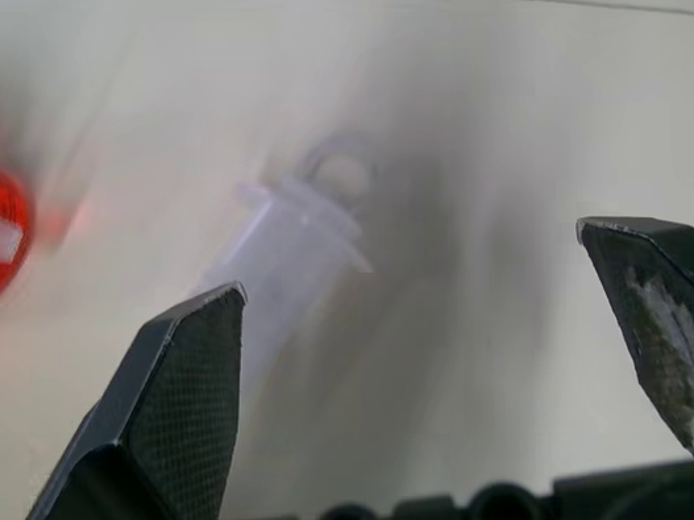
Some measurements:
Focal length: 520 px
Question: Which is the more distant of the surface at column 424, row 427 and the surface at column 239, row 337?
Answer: surface at column 424, row 427

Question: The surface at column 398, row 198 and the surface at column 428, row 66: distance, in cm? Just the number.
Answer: 6.4

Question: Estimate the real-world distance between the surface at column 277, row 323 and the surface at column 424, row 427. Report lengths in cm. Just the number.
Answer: 5.7

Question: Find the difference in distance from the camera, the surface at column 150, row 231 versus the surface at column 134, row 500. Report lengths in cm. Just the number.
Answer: 13.1

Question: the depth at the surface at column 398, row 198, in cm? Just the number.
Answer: 18.6

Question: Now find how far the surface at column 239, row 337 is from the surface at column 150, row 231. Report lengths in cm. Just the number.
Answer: 11.0

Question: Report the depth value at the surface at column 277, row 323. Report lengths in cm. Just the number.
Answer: 17.1

